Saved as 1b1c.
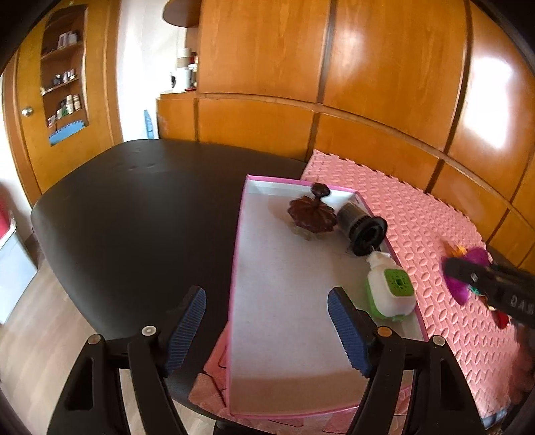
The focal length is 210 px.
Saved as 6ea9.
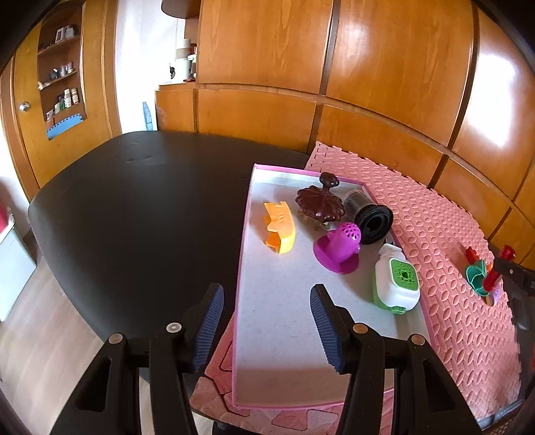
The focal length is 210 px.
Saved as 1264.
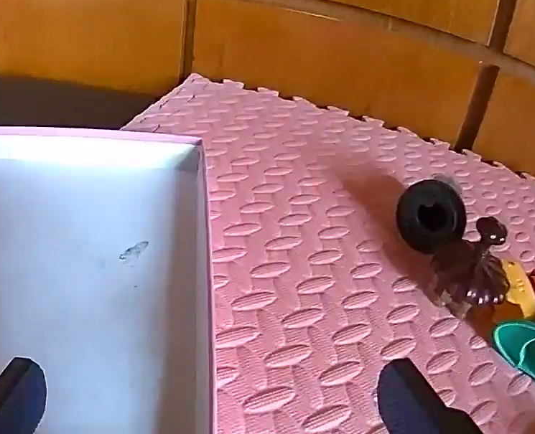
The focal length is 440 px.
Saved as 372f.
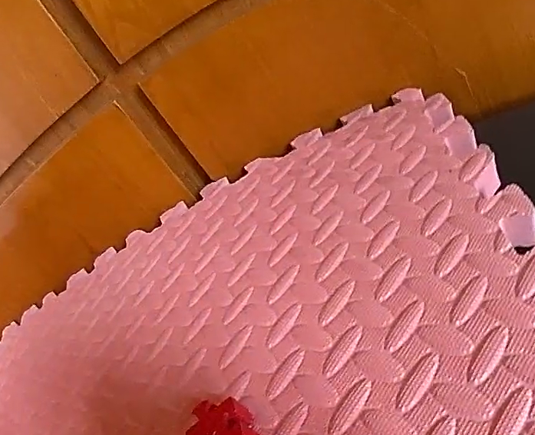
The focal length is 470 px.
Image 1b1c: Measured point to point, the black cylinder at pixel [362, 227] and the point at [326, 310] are 10.5 cm apart.
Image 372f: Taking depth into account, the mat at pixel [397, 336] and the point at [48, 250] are 39.1 cm apart.
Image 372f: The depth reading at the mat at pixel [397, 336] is 19.9 cm.
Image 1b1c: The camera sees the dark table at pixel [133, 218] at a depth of 31.1 cm.
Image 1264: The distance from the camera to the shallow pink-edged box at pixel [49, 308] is 21.9 cm.
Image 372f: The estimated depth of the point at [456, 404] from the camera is 16.0 cm.
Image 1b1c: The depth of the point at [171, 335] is 6.8 cm.
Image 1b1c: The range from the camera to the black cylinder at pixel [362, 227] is 22.5 cm.
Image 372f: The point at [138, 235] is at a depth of 43.7 cm.
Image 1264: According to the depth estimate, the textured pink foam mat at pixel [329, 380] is 22.7 cm from the camera.
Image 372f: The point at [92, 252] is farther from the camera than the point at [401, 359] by 27.5 cm.
